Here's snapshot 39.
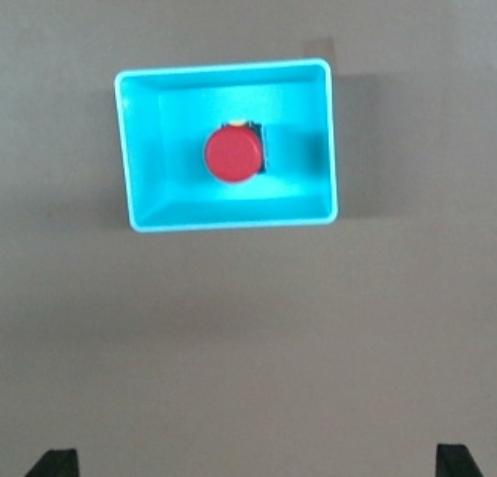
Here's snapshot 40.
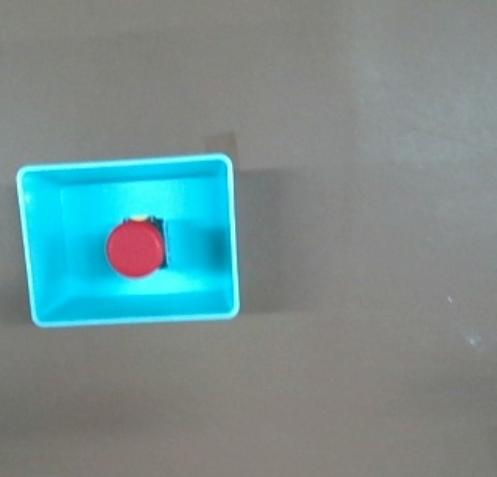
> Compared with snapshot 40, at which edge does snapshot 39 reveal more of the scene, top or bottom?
bottom
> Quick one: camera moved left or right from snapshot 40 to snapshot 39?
left
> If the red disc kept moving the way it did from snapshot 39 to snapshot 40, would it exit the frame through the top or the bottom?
the bottom
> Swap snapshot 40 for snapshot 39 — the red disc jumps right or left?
right
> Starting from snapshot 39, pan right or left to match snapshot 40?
right
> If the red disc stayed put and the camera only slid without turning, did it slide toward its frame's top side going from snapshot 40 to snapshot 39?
no
